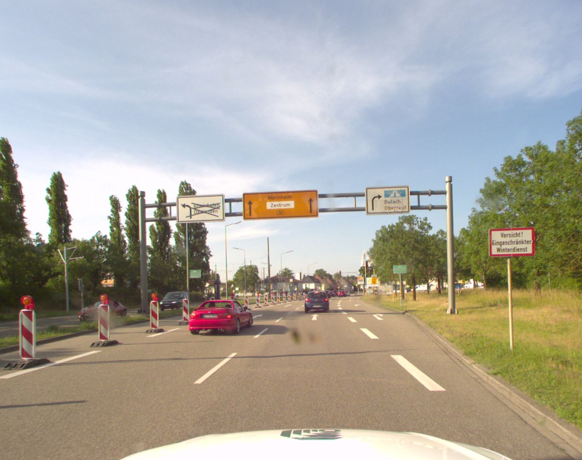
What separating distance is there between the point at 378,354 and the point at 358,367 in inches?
59.1

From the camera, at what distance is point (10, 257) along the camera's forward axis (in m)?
41.6

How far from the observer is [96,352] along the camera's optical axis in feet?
30.9

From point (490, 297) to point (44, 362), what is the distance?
1068 inches

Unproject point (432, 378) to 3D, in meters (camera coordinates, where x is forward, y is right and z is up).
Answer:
(5.81, 2.39, -2.46)

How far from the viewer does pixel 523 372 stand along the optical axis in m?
5.52

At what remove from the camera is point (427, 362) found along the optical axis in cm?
717

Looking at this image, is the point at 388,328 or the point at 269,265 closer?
the point at 388,328

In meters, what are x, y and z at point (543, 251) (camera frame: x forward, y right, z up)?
(19.73, 13.90, -1.20)

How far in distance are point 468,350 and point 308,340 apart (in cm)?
450

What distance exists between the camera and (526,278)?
53.4 m

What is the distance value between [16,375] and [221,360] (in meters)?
3.84

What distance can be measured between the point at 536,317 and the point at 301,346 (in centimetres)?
1051

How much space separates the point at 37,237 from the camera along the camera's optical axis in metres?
31.8

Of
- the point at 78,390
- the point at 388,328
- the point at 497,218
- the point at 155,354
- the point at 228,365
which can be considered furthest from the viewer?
the point at 497,218

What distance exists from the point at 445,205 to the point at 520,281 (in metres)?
45.2

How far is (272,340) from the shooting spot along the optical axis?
10.9m

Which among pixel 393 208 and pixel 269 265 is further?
pixel 269 265

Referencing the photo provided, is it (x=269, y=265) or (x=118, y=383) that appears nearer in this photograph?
(x=118, y=383)

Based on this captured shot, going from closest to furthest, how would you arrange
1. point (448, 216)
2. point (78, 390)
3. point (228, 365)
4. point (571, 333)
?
point (78, 390), point (228, 365), point (571, 333), point (448, 216)

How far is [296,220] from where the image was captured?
2085 centimetres

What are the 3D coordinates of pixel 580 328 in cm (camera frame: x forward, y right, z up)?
(1061, 890, -294)

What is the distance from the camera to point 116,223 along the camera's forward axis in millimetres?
81882
